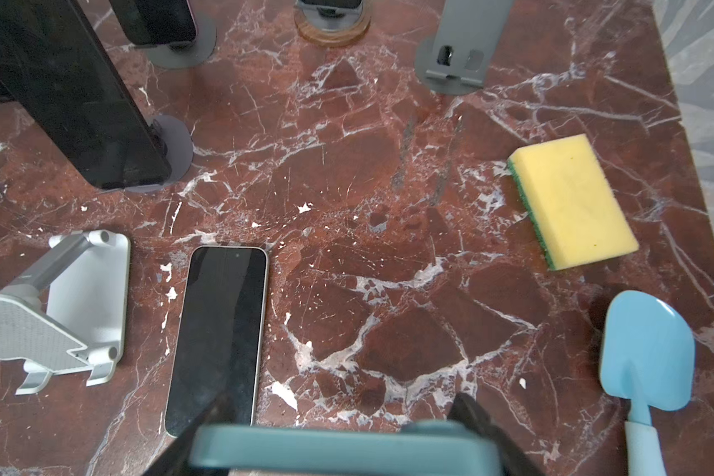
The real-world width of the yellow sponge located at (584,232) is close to 3.0 in.
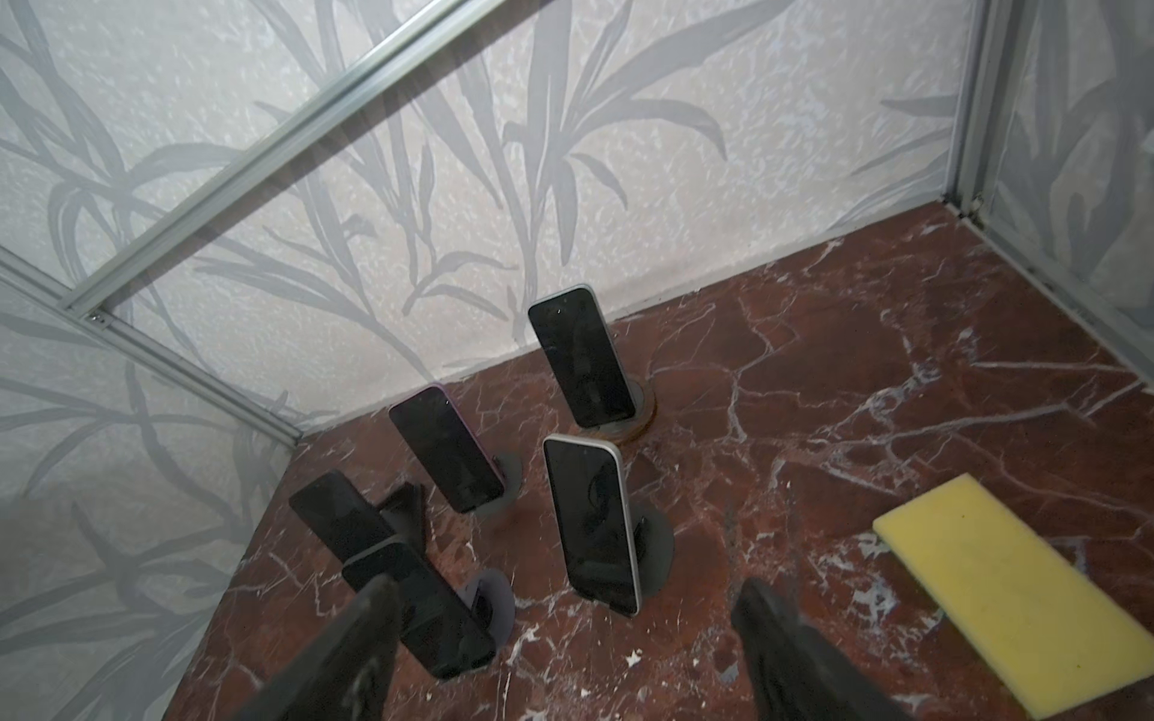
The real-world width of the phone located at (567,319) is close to 2.7 in.
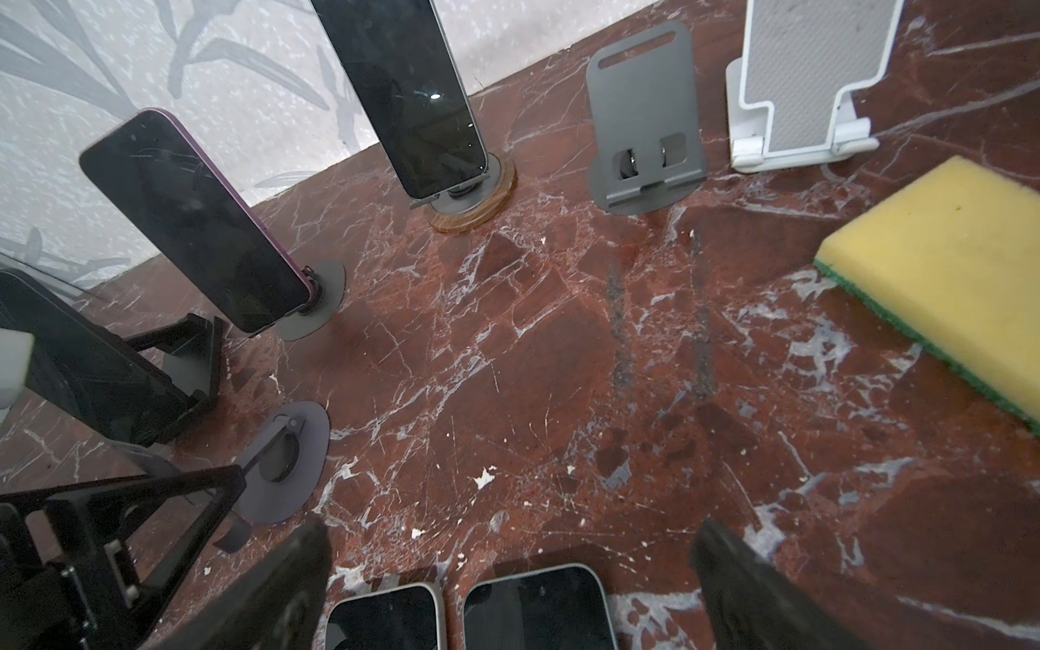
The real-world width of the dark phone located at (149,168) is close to 2.8 in.
